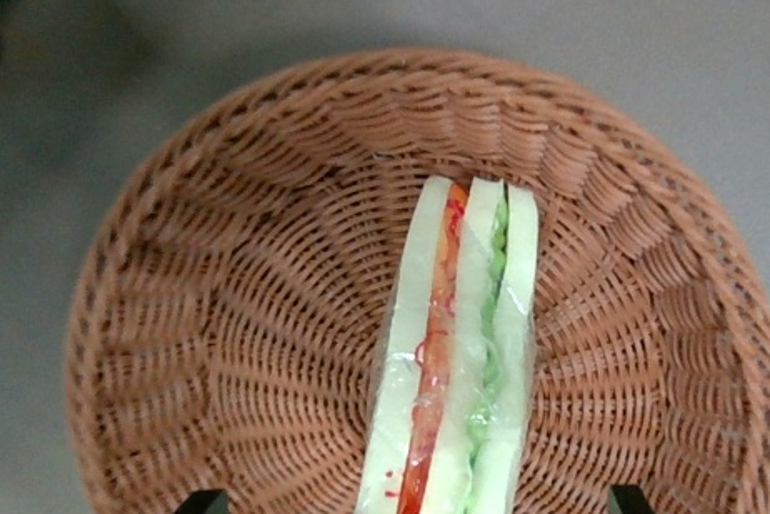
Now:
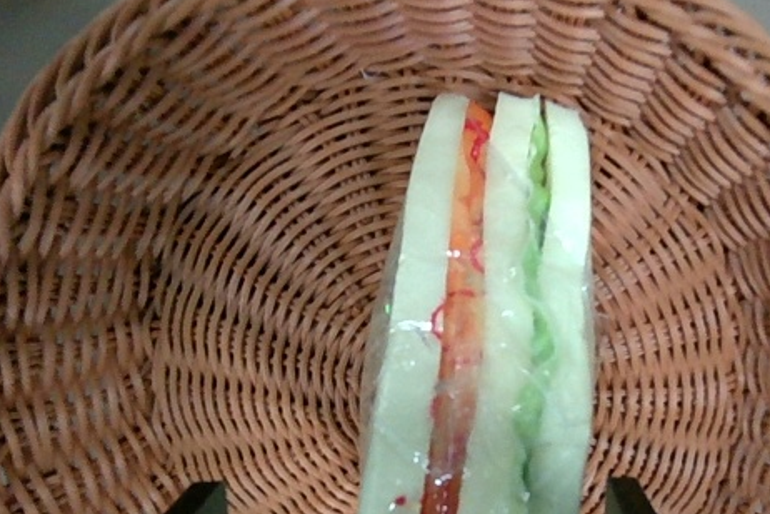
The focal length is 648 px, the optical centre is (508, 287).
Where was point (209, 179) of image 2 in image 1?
[256, 231]
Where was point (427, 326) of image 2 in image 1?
[411, 357]
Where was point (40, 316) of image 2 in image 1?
[132, 335]
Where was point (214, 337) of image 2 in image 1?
[257, 352]
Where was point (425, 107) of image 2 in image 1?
[419, 183]
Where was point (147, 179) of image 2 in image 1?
[211, 234]
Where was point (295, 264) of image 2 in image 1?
[320, 298]
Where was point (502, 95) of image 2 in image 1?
[475, 180]
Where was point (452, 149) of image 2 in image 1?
[436, 224]
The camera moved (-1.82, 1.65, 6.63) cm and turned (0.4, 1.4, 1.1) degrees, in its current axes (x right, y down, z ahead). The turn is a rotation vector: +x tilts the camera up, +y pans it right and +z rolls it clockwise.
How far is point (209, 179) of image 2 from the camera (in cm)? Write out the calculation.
In image 1: (256, 231)
Lens distortion: small
With the camera's turn undone = (256, 231) rotated by (-0.4, -1.4, -1.1) degrees = (237, 240)
Disparity in y = 240 - 179 = 61 px
Pixels from centre = 240 - 287 = -47 px
Depth = (focal length * move down - pixels from centre * move ahead) / disparity = (648 * 1.65 - (-47) * 6.63) / 61 = (1069.2 - (-311.61)) / 61 = 1380.81 / 61 = 22.6 cm
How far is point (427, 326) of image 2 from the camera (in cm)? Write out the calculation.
In image 1: (411, 357)
Lens distortion: small
With the camera's turn undone = (411, 357) rotated by (-0.4, -1.4, -1.1) degrees = (396, 364)
Disparity in y = 364 - 326 = 38 px
Pixels from centre = 364 - 287 = 77 px
Depth = (focal length * move down - pixels from centre * move ahead) / disparity = (648 * 1.65 - 77 * 6.63) / 38 = (1069.2 - 510.51) / 38 = 558.69 / 38 = 14.7 cm
